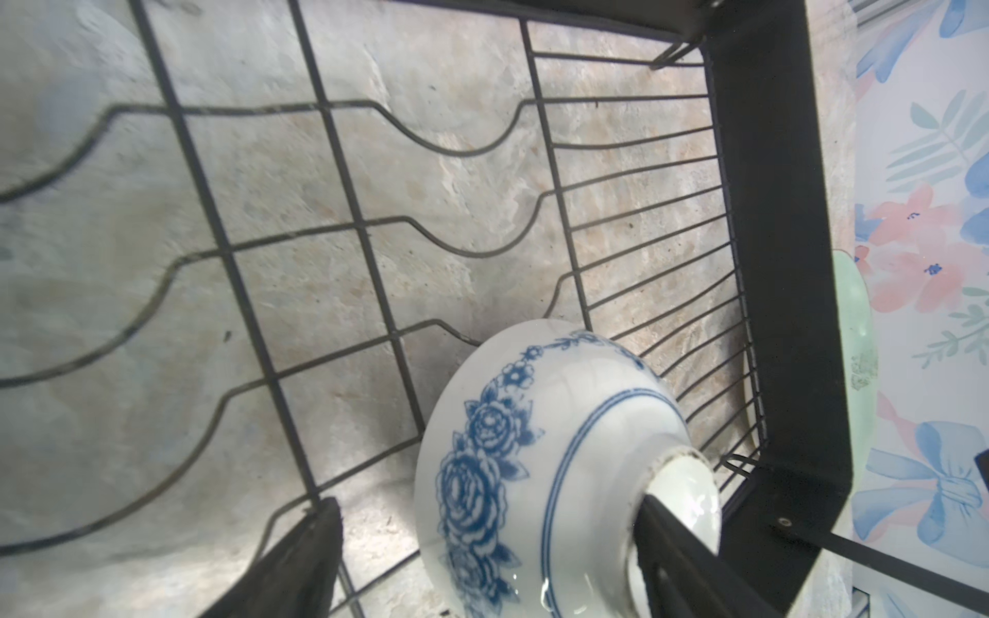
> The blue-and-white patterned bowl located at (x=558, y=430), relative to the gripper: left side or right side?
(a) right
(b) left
(a)
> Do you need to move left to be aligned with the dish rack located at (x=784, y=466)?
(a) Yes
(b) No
(b)
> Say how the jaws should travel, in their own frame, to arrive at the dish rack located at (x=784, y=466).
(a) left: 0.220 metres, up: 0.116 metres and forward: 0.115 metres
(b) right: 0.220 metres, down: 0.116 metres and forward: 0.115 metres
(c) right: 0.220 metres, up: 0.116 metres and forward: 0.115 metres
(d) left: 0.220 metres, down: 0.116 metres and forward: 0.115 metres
(b)
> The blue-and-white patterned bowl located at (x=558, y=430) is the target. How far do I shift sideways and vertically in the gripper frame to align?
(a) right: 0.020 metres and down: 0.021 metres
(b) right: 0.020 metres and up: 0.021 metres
(b)
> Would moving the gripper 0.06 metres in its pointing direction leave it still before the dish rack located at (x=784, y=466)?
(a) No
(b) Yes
(b)
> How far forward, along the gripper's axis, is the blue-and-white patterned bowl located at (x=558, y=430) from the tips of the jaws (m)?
0.008 metres
